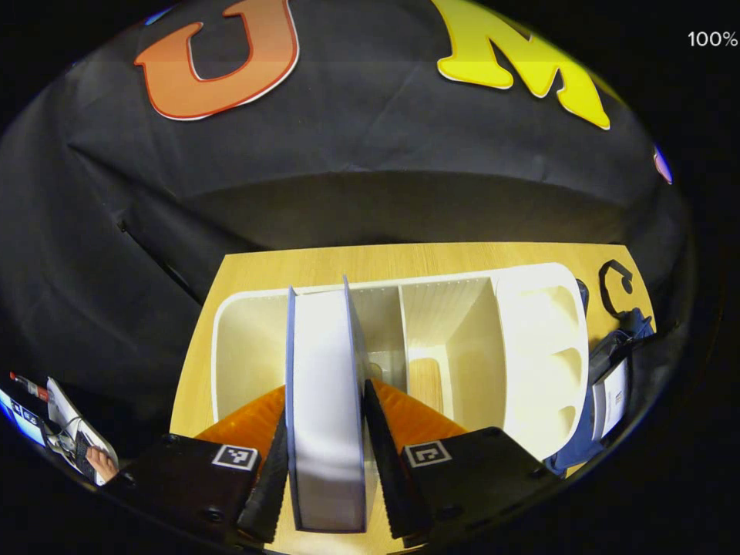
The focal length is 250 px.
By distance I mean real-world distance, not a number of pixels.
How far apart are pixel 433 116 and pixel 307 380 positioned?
36.1 cm

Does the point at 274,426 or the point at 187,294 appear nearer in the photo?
the point at 274,426

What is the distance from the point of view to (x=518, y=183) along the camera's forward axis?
0.330 meters

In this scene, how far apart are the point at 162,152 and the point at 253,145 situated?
186 mm

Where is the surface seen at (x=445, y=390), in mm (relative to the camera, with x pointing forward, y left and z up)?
(298, -111, -177)

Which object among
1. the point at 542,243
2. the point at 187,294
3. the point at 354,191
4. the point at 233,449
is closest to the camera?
the point at 233,449

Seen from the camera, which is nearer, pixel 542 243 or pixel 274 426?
pixel 274 426

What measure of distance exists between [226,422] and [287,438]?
0.102ft

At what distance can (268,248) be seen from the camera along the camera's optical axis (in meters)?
0.486

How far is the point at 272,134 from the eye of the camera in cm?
27.4

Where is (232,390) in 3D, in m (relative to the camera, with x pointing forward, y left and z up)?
(0.179, 0.125, -0.122)

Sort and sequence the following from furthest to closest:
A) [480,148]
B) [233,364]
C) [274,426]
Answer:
[480,148]
[233,364]
[274,426]

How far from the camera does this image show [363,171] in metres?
0.338

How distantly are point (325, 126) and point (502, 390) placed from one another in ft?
1.309

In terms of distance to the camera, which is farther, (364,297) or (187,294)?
(187,294)

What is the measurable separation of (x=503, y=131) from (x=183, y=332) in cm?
98.9

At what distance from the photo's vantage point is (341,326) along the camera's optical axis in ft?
0.435

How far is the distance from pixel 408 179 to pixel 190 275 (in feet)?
2.076

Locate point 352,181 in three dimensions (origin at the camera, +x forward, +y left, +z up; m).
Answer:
(0.353, 0.023, 0.169)

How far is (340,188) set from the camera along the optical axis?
1.194 feet

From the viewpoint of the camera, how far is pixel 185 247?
0.472m

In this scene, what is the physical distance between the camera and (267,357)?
24.6cm

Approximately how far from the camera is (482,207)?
38.8 cm
